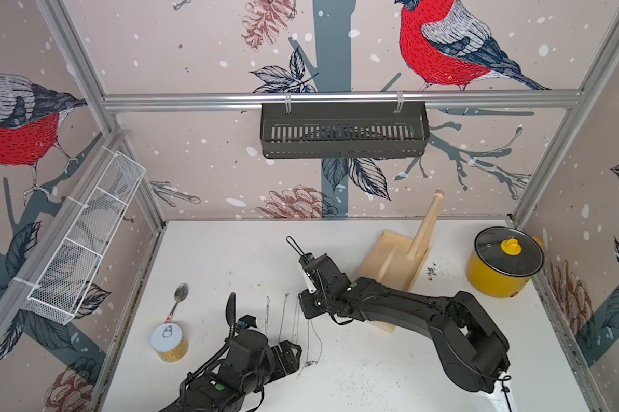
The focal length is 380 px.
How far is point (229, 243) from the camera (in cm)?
120.4
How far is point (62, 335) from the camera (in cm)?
83.3
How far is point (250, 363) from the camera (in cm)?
67.7
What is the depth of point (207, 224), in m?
1.237
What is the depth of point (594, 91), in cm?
90.6
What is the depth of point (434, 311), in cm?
59.4
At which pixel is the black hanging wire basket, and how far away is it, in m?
(321, 129), 1.069 m
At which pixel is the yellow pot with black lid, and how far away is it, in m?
(504, 259), 0.971 m
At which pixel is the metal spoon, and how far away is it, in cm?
(181, 292), 103.6 cm
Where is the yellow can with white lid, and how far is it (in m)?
(167, 340), 0.907 m
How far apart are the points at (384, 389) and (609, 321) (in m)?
0.540
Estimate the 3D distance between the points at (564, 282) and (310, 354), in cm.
72.1
